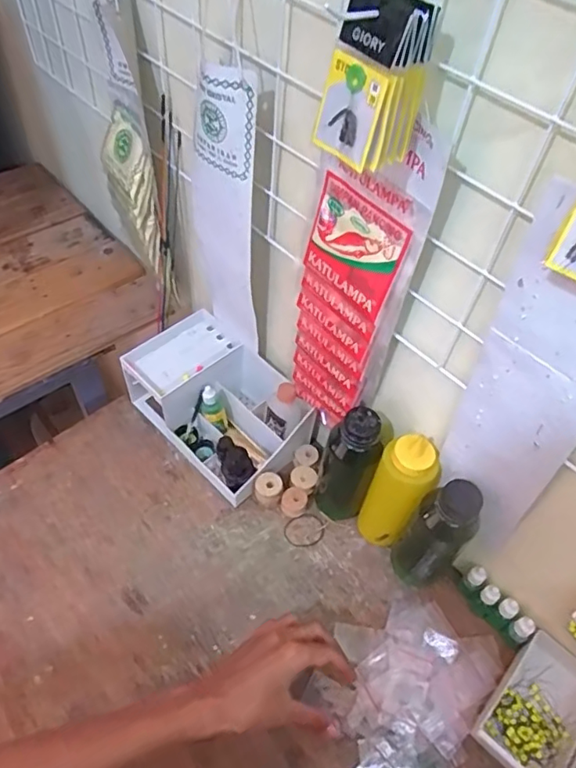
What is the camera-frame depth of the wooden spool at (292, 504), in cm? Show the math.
Opposite edges: (293, 486), (293, 518)
Real size across the view: about 4.0 cm
Size in pixels = 518 - 486 = 32 px
Focal length: about 560 px
Distance = focal length * real size / size in pixels = 560 * 4.0 / 32 = 70.0 cm
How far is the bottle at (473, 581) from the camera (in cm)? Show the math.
Opposite edges: (485, 569), (462, 592)
Real size across the view: about 3.8 cm
Size in pixels = sqrt((485 - 462)^2 + (592 - 569)^2) = 33 px
Distance = focal length * real size / size in pixels = 560 * 3.8 / 33 = 64.5 cm
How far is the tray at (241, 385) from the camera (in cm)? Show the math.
Opposite edges: (153, 336), (284, 468)
Real size across the view: about 25.1 cm
Size in pixels = sqrt((284 - 153)^2 + (468 - 336)^2) = 186 px
Distance = focal length * real size / size in pixels = 560 * 25.1 / 186 = 75.6 cm
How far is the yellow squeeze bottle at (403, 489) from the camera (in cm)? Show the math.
Opposite edges: (423, 435), (379, 546)
Real size across the view: about 13.7 cm
Size in pixels = sqrt((423 - 379)^2 + (546 - 435)^2) = 119 px
Distance = focal length * real size / size in pixels = 560 * 13.7 / 119 = 64.5 cm
